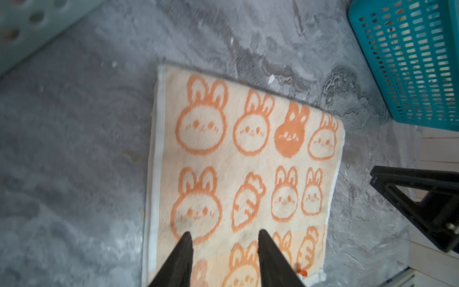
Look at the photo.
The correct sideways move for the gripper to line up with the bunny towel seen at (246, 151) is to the right.
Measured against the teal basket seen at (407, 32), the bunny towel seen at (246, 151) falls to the left in the image.
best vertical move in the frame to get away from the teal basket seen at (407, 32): down
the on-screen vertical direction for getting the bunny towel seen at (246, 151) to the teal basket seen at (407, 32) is up
